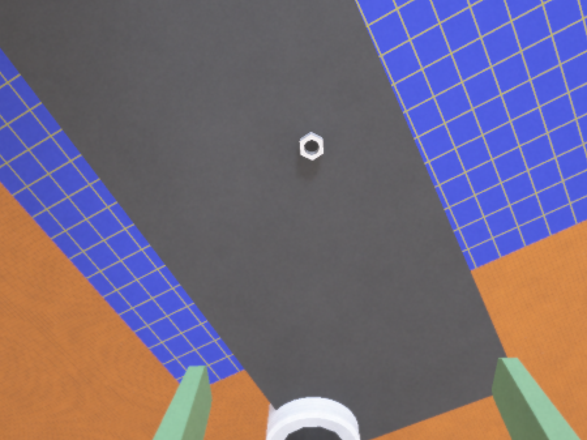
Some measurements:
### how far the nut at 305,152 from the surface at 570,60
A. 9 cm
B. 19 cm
B

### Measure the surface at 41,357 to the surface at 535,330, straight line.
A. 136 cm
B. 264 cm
A

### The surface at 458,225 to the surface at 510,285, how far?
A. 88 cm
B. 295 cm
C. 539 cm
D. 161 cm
A

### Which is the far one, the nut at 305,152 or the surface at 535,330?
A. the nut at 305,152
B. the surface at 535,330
B

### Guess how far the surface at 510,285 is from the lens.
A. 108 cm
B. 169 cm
A

